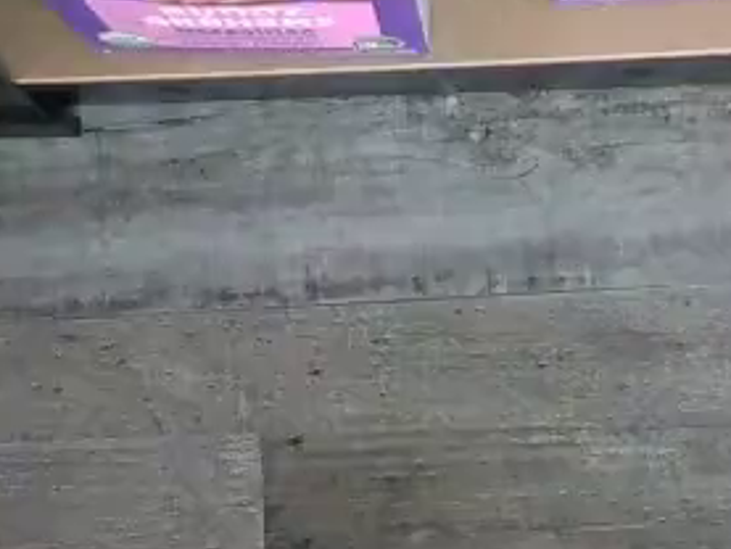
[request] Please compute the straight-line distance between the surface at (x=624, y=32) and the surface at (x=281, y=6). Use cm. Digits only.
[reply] 15.3
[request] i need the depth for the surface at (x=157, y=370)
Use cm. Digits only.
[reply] 72.7
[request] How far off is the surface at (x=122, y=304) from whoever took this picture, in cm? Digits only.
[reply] 73.5
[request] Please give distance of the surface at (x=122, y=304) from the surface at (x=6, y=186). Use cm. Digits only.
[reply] 7.8
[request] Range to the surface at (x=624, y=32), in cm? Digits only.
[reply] 65.9
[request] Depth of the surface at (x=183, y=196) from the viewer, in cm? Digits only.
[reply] 74.0
